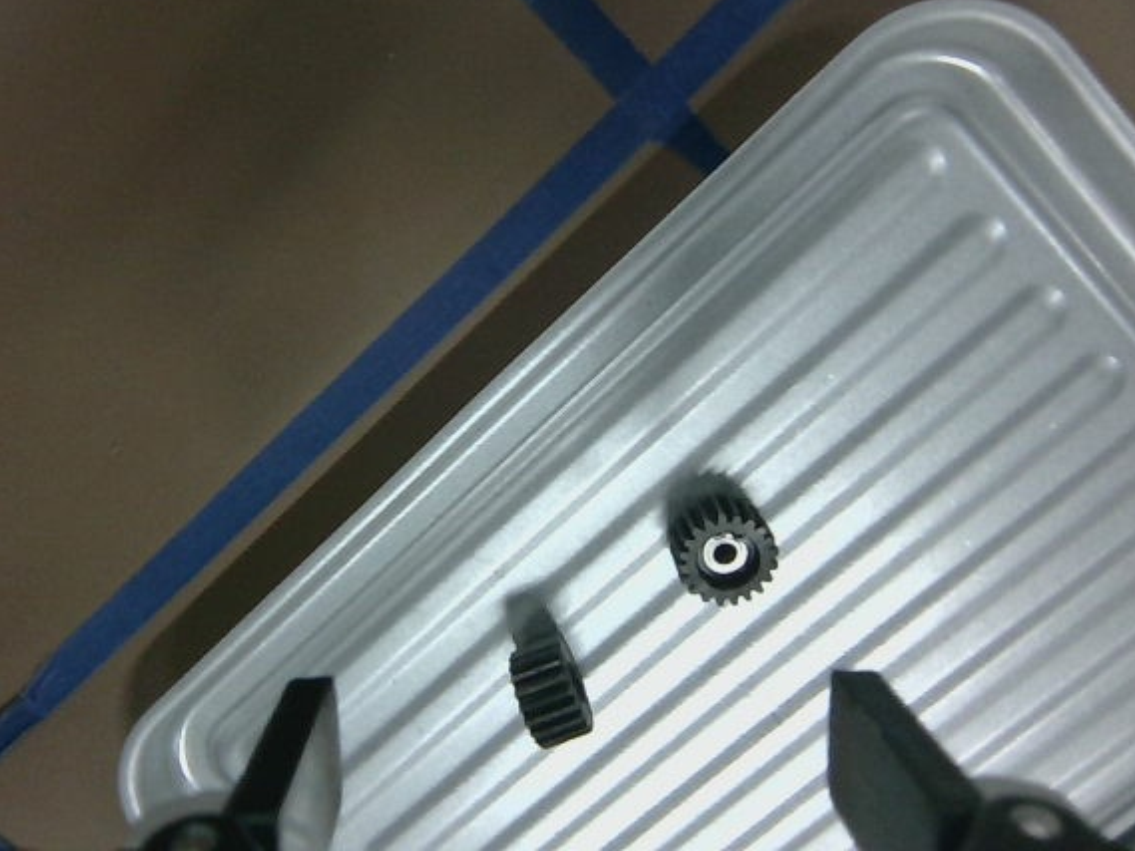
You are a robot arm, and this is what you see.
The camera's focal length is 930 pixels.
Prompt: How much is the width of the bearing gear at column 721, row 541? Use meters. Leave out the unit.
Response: 0.020

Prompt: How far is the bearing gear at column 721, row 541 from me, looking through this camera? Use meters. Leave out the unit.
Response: 0.197

